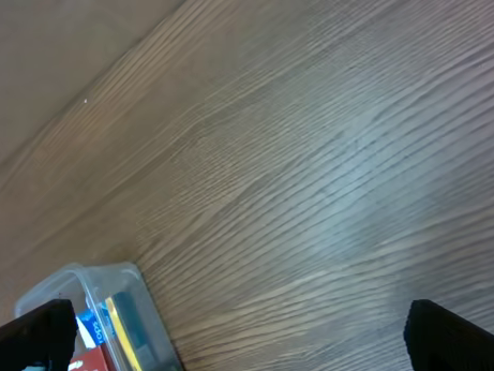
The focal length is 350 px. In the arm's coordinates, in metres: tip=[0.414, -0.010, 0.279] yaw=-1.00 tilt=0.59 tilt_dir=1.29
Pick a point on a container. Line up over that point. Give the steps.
Container: pixel (106, 287)
Spot straight below the gripper: (349, 227)
Gap right in the image ≈ -0.273 m
Gap up in the image ≈ -0.081 m
Image right, in the arm's axes = (cos(yaw), sin(yaw)) = (cos(-1.00), sin(-1.00)) = (0.540, -0.841)
Image up, in the arm's axes = (-sin(yaw), cos(yaw)) = (0.841, 0.540)
Move = gap right · image right + gap up · image up = -0.273 · (0.540, -0.841) + (-0.081) · (0.841, 0.540) = (-0.216, 0.186) m
New position = tip + move = (0.414, -0.010) + (-0.216, 0.186) = (0.198, 0.176) m
Length of the move = √((-0.216)² + 0.186²) = 0.285 m
Lined up to begin with (within 0.02 m)? 0.285 ≥ 0.02, so no
